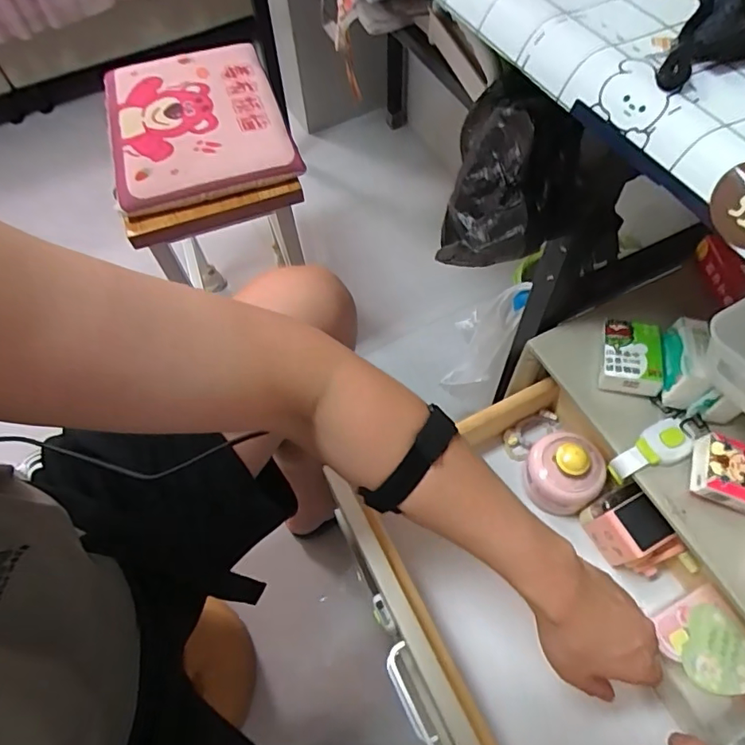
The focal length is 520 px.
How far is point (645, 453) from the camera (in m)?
0.474
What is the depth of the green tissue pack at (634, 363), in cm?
51.4
